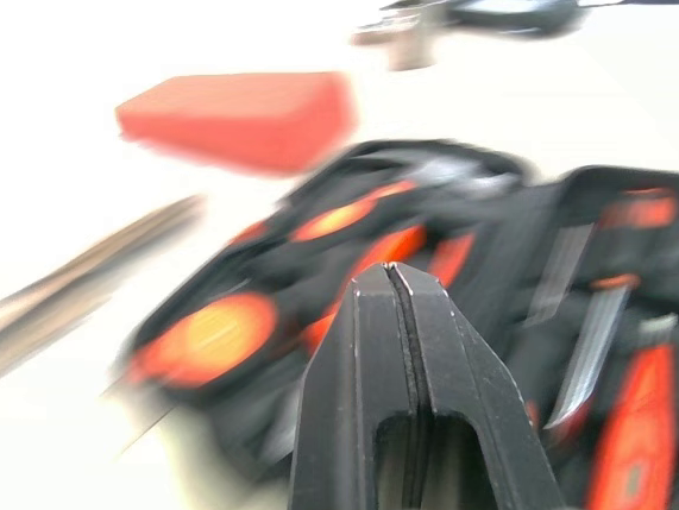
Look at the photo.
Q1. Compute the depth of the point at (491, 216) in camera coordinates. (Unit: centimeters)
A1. About 25.3 cm.

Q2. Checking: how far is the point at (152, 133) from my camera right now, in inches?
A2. About 16.8 in.

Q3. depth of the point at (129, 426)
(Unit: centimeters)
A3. About 22.1 cm.

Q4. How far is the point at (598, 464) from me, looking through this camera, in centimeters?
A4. About 15.1 cm.

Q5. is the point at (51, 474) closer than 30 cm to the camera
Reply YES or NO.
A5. YES.

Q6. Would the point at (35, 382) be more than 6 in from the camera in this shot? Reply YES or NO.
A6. YES.

